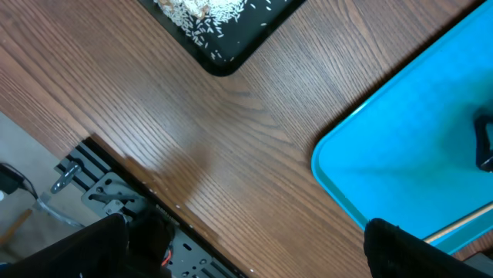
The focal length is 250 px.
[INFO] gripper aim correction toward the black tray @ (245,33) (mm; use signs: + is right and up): (-3, 55)
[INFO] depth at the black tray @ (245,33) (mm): 301
